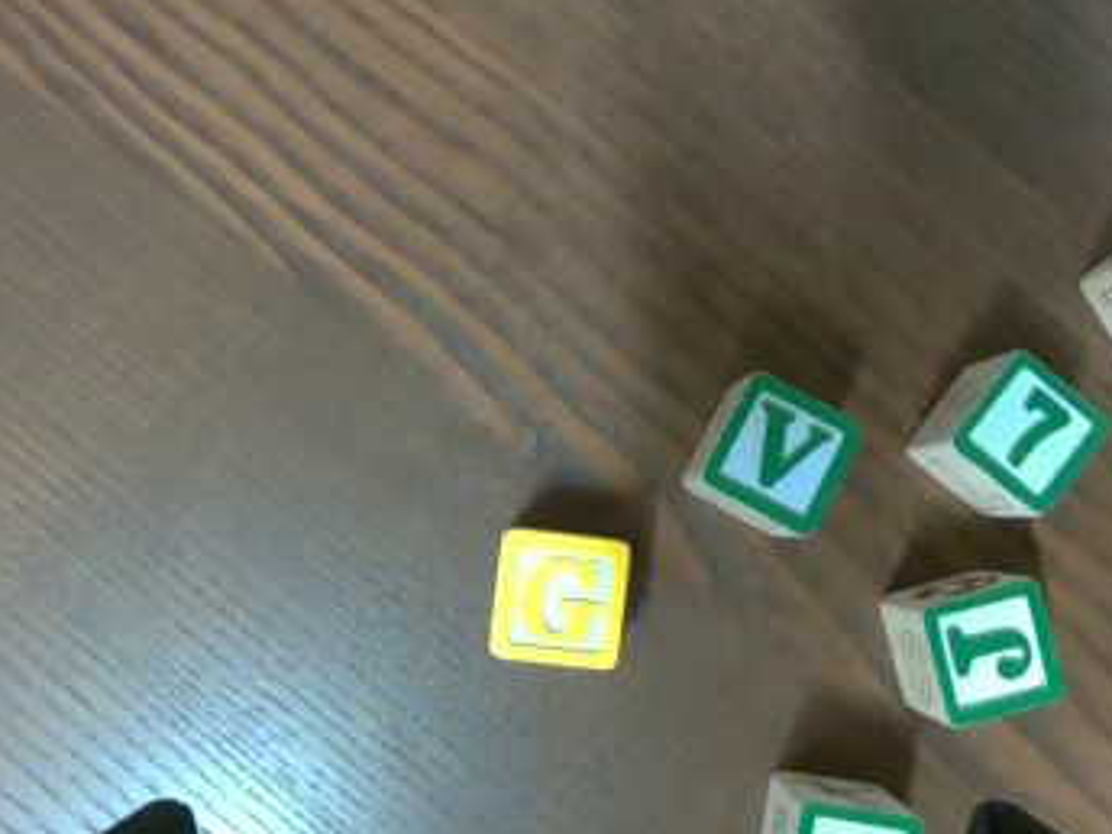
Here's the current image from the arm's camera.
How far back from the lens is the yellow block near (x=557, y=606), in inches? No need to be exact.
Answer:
10 in from the camera.
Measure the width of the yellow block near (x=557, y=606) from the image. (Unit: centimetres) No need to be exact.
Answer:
About 3 cm across.
